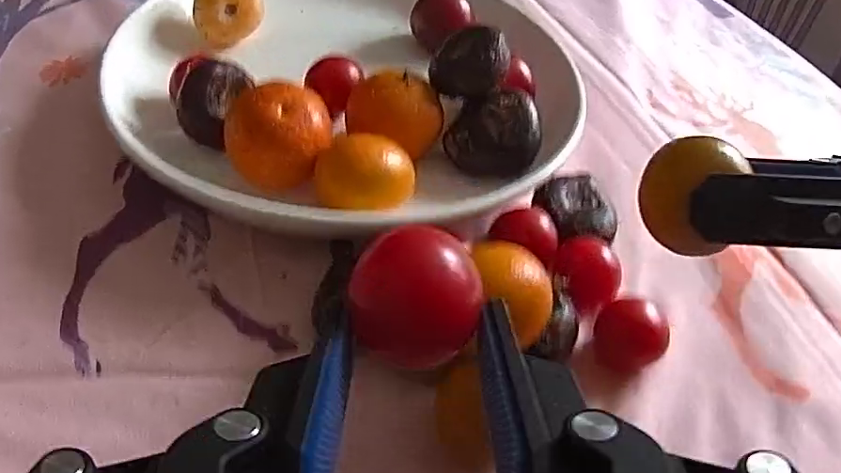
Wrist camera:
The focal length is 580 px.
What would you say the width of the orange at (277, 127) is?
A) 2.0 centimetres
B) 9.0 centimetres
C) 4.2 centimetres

C

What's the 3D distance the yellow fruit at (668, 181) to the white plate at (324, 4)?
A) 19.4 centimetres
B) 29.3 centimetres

B

